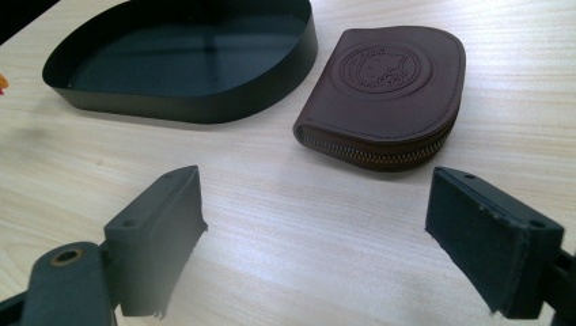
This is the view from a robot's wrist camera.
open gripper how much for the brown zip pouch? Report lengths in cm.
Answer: Approx. 8.5 cm.
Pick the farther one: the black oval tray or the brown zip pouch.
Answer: The black oval tray.
